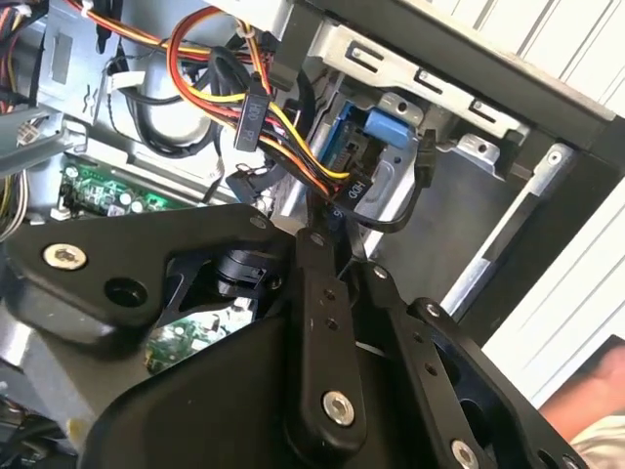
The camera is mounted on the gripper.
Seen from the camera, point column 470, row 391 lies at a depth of 95 mm.
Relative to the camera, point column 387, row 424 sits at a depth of 74 mm.
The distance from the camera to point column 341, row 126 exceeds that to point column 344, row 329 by 73 mm.
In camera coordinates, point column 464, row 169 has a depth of 225 mm.
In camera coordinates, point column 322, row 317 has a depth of 83 mm.
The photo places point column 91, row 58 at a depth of 221 mm.
